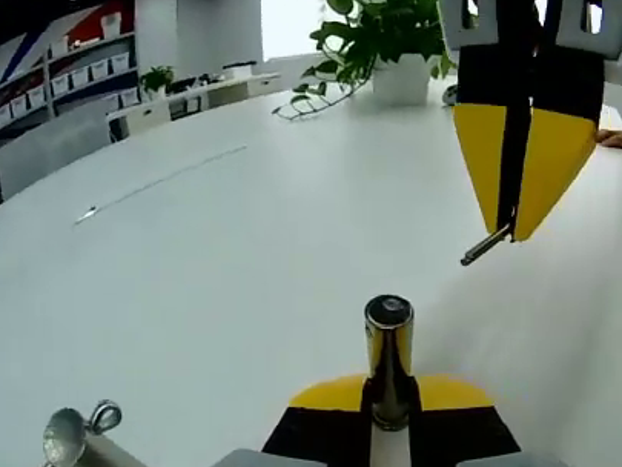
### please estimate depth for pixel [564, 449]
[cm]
7.7 centimeters.

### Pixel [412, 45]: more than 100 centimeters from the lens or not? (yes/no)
No.

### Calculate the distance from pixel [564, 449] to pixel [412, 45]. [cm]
71.5 centimeters.

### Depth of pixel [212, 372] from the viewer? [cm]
14.7 centimeters.

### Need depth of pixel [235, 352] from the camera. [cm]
15.7 centimeters.

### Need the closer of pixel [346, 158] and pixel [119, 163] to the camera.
Pixel [346, 158].

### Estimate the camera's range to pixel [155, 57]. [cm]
406.0 centimeters.

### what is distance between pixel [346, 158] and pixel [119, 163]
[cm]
49.1 centimeters.

